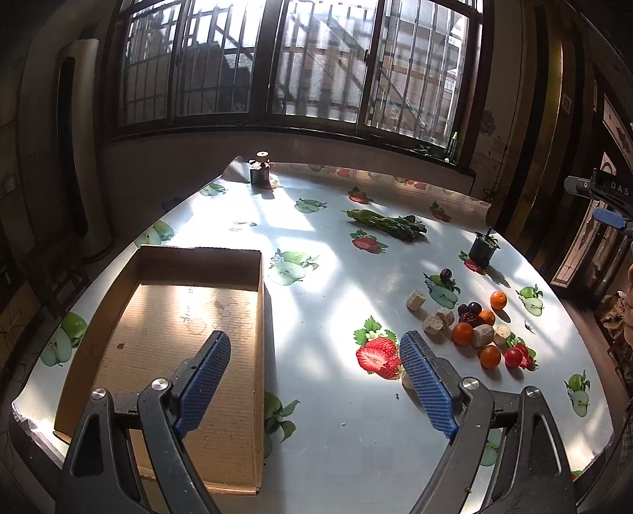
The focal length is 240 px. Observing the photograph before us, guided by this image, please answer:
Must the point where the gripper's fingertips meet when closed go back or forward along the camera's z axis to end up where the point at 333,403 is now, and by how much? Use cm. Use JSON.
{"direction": "forward", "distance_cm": 8.0}

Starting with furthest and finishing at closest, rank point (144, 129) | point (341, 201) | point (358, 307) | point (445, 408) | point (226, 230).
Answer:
point (144, 129) > point (341, 201) > point (226, 230) > point (358, 307) > point (445, 408)

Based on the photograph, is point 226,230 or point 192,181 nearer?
point 226,230

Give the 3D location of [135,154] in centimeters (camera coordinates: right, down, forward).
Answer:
(-123.8, -77.1, 120.1)

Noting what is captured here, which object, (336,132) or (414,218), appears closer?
(414,218)

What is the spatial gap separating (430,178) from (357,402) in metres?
1.37

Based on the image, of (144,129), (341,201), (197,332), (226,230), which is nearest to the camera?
(197,332)

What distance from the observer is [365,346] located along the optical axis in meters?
0.27

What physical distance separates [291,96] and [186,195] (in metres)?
0.91

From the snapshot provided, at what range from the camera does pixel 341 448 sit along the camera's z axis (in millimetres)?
172

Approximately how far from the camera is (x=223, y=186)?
0.61 metres

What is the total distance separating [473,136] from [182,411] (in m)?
1.63

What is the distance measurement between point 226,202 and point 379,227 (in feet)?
1.18

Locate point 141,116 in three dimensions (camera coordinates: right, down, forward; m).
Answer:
(-1.334, -1.156, 1.238)

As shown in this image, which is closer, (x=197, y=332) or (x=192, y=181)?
(x=197, y=332)

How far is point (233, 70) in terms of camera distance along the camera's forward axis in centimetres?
108.8

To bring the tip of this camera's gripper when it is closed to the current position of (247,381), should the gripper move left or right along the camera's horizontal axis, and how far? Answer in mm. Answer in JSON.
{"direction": "left", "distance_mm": 67}

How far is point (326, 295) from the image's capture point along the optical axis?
33.4 centimetres

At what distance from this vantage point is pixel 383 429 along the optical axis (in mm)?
190

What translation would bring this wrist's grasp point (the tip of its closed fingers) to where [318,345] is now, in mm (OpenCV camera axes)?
(3, 55, 135)

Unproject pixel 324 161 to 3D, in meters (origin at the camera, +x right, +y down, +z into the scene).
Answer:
(0.050, -0.575, 1.249)

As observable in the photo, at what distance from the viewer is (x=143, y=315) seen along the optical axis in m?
0.25

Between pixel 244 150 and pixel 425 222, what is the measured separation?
107.6 cm

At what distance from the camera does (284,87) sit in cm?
113.3

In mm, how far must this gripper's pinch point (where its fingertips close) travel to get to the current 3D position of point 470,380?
85

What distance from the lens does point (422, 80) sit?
3.320ft

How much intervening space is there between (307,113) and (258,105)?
30.6 cm
